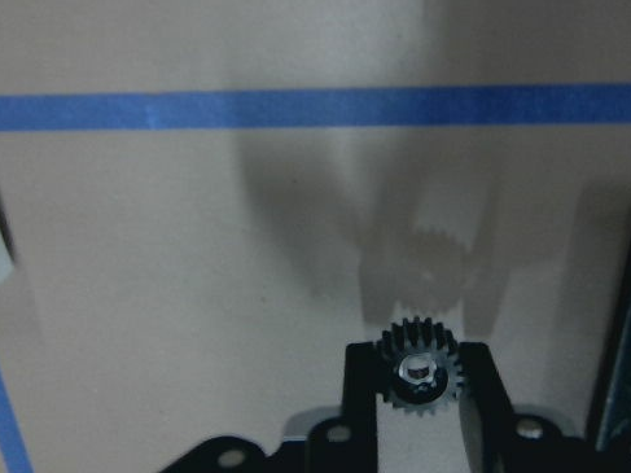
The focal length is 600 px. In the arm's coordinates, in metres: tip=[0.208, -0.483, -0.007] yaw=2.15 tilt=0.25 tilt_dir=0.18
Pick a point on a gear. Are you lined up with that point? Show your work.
Gear: pixel (420, 350)
Going straight down, the gripper lands at: (416, 379)
Error right in the picture ~ 0.001 m
Error up in the picture ~ 0.015 m
Picture right, in the arm's axes = (cos(yaw), sin(yaw)) = (cos(2.15), sin(2.15)) = (-0.547, 0.837)
Picture up, in the arm's axes = (-sin(yaw), cos(yaw)) = (-0.837, -0.547)
Move = error right * picture right + error up * picture up = 0.001 * (-0.547, 0.837) + 0.015 * (-0.837, -0.547) = (-0.013, -0.007) m
Goal = tip + move = (0.208, -0.483) + (-0.013, -0.007) = (0.195, -0.490) m
Distance to move = sqrt((-0.013)**2 + (-0.007)**2) = 0.015 m
Lined up (within 0.02 m)? 0.015 < 0.02, so yes
